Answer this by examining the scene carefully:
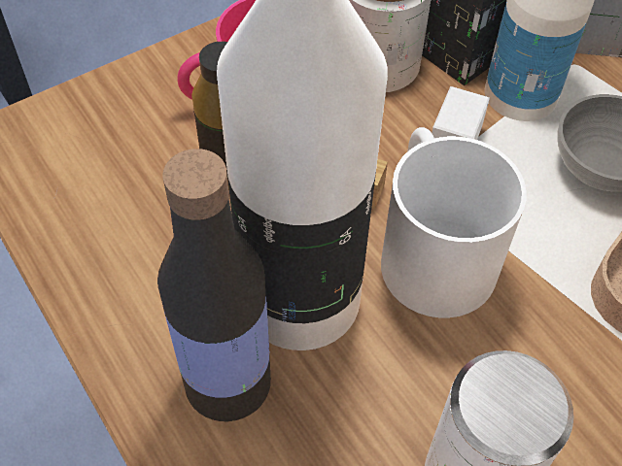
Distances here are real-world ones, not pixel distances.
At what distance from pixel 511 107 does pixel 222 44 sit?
0.864 feet

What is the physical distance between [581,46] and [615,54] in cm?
3.3

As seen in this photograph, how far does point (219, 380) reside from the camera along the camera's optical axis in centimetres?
51.9

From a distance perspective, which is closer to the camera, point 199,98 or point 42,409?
point 199,98

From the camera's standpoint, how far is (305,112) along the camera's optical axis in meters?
0.408

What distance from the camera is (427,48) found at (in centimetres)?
76.3

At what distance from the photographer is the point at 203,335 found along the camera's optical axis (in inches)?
18.56

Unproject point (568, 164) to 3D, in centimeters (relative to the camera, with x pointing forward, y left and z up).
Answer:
(67.0, -20.3, 5.4)

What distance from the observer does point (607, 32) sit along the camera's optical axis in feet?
2.477

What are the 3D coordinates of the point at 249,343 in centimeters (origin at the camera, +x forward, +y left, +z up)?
(49.6, 3.6, -6.4)

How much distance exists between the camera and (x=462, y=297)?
1.965 ft

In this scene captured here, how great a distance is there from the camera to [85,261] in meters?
0.645

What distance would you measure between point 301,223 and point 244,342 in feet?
0.254

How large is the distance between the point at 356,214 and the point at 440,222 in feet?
0.621

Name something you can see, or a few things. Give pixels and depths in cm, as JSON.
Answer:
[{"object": "mug", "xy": [452, 206], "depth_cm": 64.9}, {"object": "block", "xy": [461, 115], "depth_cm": 68.3}]

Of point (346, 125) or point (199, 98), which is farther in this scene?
point (199, 98)

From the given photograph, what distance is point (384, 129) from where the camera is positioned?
0.724 m

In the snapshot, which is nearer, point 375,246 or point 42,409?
point 375,246
